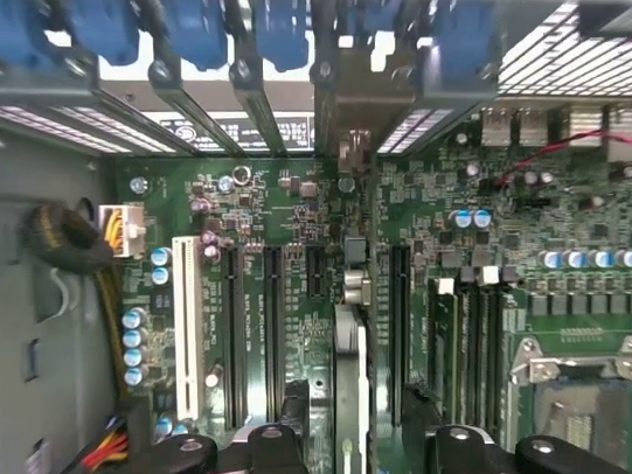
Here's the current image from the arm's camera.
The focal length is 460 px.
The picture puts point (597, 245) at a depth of 23cm.
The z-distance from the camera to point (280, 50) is 11cm.
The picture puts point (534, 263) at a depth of 23cm.
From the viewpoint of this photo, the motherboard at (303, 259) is 23cm away.
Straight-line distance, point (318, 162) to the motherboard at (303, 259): 5cm.
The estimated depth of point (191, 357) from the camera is 22cm.
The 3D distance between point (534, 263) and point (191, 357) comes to 17cm.
